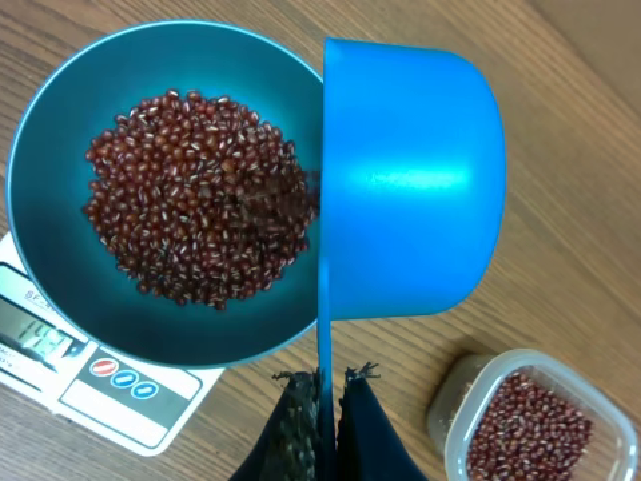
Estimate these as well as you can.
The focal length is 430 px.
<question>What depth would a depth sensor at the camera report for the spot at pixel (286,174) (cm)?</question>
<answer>About 26.6 cm from the camera.</answer>
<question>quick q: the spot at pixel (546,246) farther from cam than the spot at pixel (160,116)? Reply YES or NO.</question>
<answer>YES</answer>
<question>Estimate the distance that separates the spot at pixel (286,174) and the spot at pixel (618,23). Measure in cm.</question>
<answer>Approximately 38.8 cm.</answer>
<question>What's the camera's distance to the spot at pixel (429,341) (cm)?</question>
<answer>Its depth is about 35.5 cm.</answer>
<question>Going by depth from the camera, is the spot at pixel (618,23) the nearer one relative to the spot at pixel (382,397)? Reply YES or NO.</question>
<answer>NO</answer>
